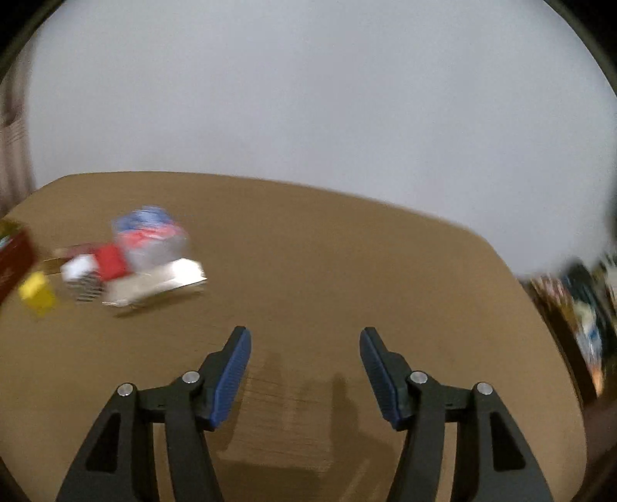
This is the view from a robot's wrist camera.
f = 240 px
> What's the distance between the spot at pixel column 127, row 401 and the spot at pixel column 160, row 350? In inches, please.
5.4in.
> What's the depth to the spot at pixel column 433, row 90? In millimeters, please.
297mm.
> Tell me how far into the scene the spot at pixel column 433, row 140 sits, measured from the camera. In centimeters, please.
36.5cm.
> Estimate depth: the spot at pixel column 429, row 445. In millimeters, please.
45mm.
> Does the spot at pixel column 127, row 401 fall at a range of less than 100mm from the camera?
Yes.
